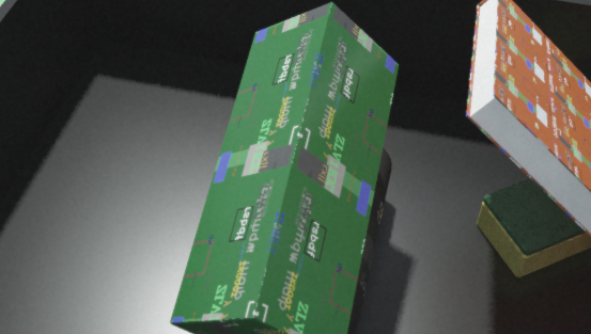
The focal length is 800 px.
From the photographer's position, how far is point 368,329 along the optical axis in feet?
1.741

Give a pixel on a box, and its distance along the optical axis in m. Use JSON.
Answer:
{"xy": [291, 194], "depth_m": 0.421}

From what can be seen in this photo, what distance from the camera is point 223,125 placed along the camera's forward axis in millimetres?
657

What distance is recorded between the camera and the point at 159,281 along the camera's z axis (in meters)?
0.556

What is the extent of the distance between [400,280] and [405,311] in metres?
0.025

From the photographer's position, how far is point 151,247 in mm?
575

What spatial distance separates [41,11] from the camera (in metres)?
0.609

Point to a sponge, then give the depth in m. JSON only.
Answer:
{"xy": [529, 227], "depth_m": 0.546}

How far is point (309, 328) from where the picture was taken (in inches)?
16.31

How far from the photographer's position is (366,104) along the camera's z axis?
19.00 inches

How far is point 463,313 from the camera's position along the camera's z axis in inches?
21.22

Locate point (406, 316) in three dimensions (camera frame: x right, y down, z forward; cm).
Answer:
(7.6, 10.2, 53.7)

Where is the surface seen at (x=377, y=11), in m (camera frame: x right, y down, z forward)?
(0.065, -0.123, 0.629)
